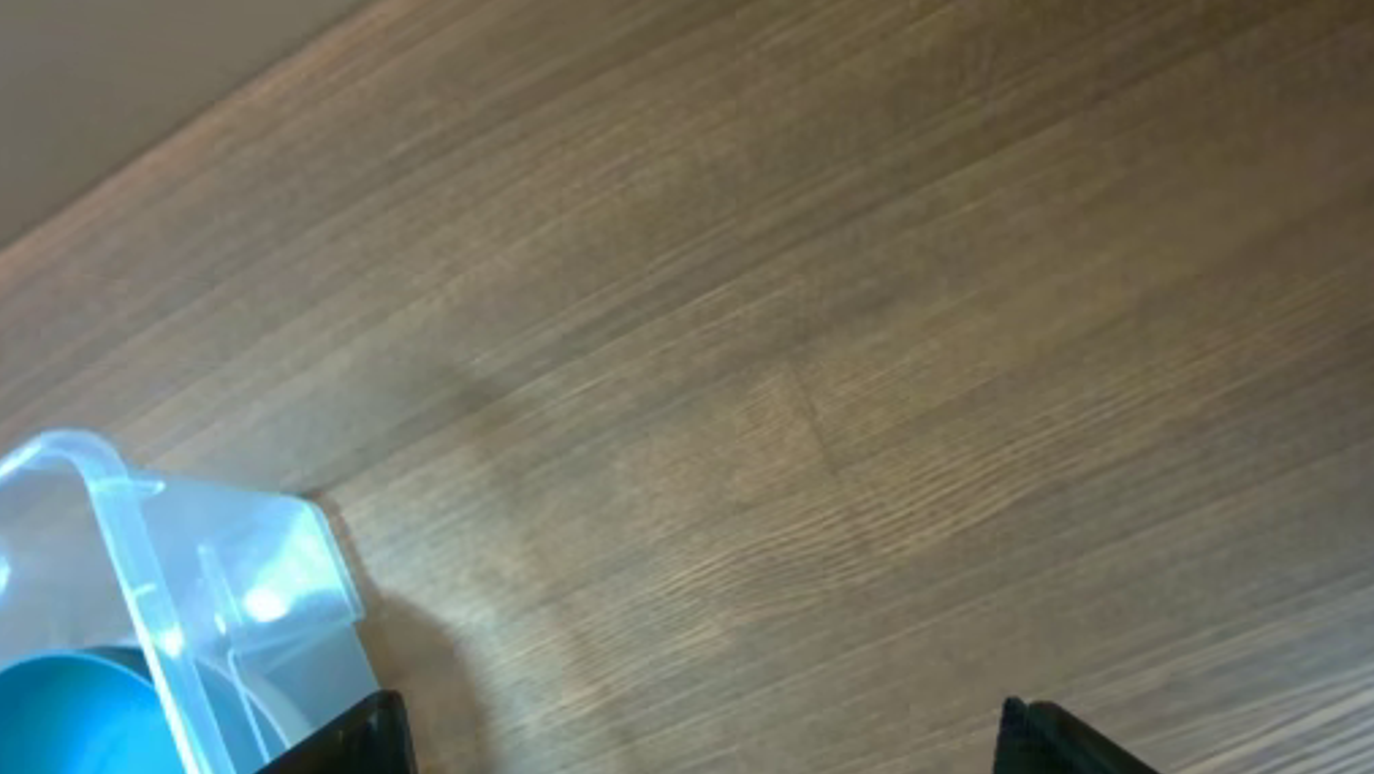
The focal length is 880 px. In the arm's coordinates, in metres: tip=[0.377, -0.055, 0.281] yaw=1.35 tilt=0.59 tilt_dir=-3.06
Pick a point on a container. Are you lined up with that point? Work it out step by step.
Container: at (80, 552)
Going straight down, the gripper lands at: (864, 581)
Error right in the image ≈ -0.340 m
Error up in the image ≈ 0.010 m
Image right, in the arm's axes = (cos(yaw), sin(yaw)) = (cos(1.35), sin(1.35)) = (0.219, 0.976)
Image up, in the arm's axes = (-sin(yaw), cos(yaw)) = (-0.976, 0.219)
Move = error right * image right + error up * image up = -0.340 * (0.219, 0.976) + 0.010 * (-0.976, 0.219) = (-0.084, -0.330) m
Target = tip + move = (0.377, -0.055) + (-0.084, -0.330) = (0.293, -0.385) m
Length of the move = sqrt((-0.084)^2 + (-0.330)^2) = 0.341 m
Lined up (within 0.02 m)? 0.341 >= 0.02, so no
